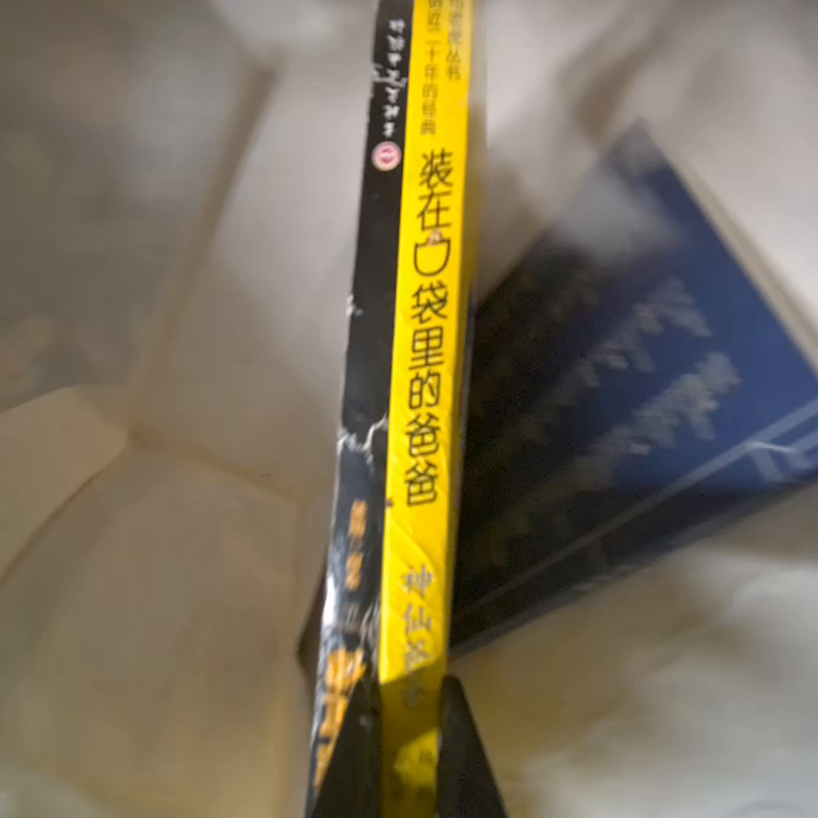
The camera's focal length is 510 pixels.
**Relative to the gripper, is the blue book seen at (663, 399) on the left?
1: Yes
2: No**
2

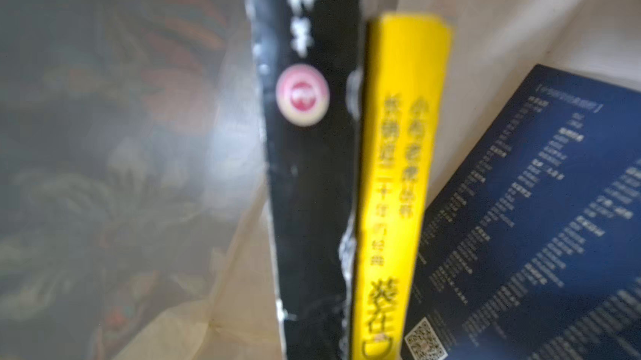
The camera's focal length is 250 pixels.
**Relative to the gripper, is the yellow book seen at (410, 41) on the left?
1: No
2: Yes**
1

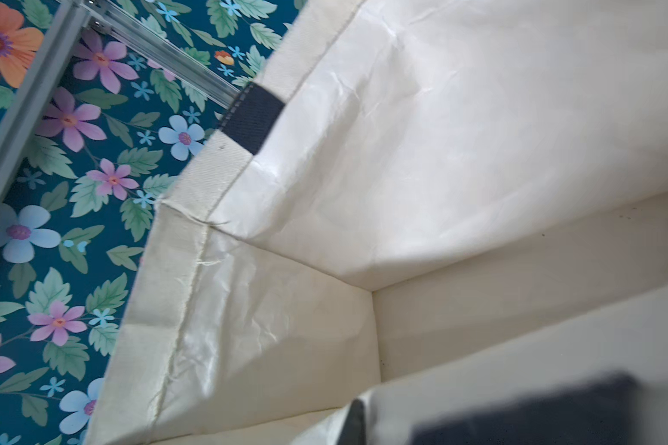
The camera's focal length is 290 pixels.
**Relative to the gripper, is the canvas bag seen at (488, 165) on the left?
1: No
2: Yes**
1

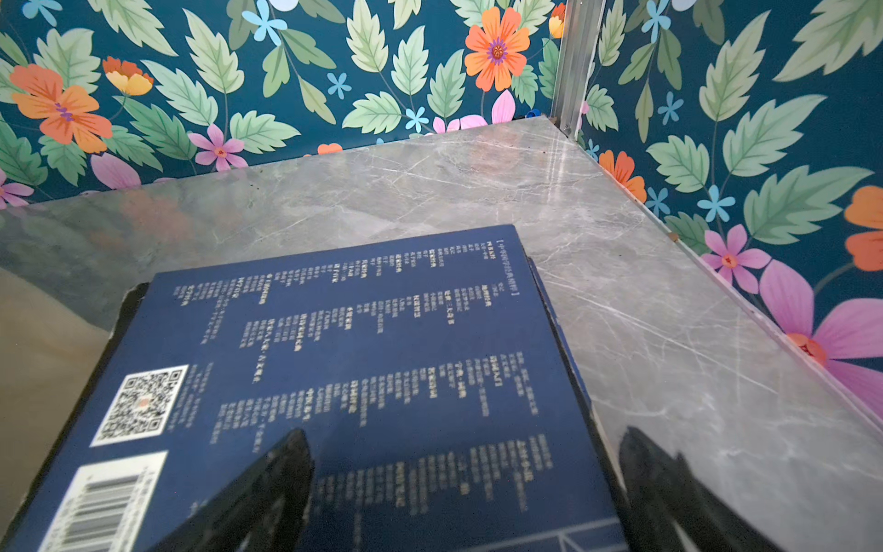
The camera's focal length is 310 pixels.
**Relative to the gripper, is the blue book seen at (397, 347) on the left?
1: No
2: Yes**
2

